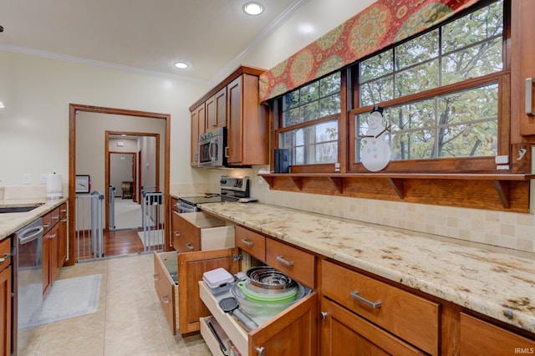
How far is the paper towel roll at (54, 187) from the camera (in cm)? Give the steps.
Edges: (54, 173), (54, 199)
Physical size ≈ 29.8 cm
Apparent size = 199 - 173 = 26 px
Focal length ≈ 270 px
Distance from the camera = focal length × physical size / apparent size = 270 × 29.8 / 26 = 309.5 cm
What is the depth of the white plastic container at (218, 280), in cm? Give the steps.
Edges: (211, 270), (227, 292)
Physical size ≈ 16.2 cm
Apparent size = √((227 - 211)² + (292 - 270)²) = 27 px
Distance from the camera = focal length × physical size / apparent size = 270 × 16.2 / 27 = 162.0 cm
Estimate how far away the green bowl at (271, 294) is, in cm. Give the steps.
Edges: (236, 287), (297, 293)
Physical size ≈ 30.6 cm
Apparent size = √((297 - 236)² + (293 - 287)²) = 61 px
Distance from the camera = focal length × physical size / apparent size = 270 × 30.6 / 61 = 135.4 cm
